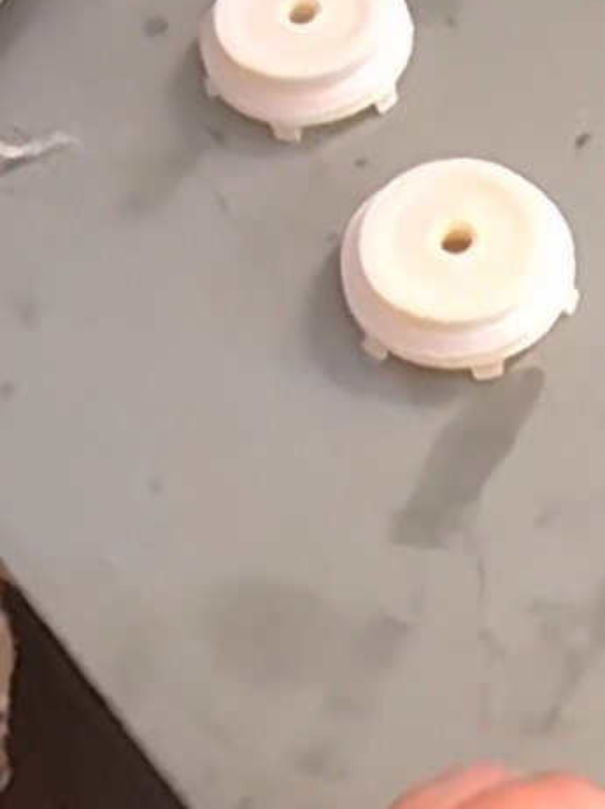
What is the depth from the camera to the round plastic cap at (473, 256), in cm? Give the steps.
Edges: (340, 268), (576, 268)
Physical size across the line of sight ≈ 6.1 cm
Size in the image = 576 − 340 = 236 px
Focal length ≈ 1410 px
Depth = focal length × physical size / size in the image = 1410 × 6.1 / 236 = 36.4 cm
